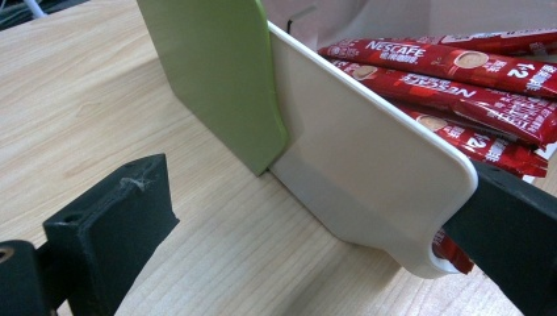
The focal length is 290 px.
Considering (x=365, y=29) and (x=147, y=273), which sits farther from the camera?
(x=365, y=29)

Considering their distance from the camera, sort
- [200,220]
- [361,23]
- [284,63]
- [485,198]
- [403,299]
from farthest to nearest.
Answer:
[361,23] > [200,220] > [403,299] > [284,63] > [485,198]

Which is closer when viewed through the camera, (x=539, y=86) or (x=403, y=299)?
(x=539, y=86)

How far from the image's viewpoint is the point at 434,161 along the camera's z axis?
0.234 ft

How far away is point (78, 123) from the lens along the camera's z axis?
23.5 cm

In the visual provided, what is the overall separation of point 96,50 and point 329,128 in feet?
0.991

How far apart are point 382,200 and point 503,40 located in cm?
12.0

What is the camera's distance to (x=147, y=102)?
24.8 centimetres

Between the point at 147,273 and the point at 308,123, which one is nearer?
the point at 308,123

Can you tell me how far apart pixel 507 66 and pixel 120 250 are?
168 millimetres

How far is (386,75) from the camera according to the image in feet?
0.548

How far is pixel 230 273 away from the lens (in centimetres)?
16.5

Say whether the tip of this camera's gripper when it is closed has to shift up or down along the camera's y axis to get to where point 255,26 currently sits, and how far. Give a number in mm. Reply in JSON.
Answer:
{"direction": "up", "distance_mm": 54}

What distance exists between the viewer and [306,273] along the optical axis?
0.164 metres

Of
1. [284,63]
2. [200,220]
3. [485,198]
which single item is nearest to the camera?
[485,198]

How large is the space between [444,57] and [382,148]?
102 millimetres

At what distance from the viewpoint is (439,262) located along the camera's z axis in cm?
10.0

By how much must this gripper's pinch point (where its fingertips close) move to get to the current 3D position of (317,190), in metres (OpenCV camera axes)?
(0.011, 0.009, 0.038)

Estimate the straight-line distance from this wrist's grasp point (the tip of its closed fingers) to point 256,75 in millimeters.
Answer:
46

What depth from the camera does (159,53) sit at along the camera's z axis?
0.213 m

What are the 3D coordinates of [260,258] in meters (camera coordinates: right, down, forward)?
(-0.011, 0.059, 0.169)

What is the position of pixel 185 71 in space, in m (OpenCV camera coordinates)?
(-0.062, -0.058, 0.191)

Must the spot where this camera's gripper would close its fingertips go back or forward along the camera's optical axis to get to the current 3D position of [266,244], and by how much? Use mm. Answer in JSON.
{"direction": "forward", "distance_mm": 61}

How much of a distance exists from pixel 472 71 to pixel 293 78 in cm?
9.9

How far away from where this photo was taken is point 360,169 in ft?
0.320

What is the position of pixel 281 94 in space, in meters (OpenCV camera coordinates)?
(0.001, -0.027, 0.120)

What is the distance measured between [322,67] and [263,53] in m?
0.033
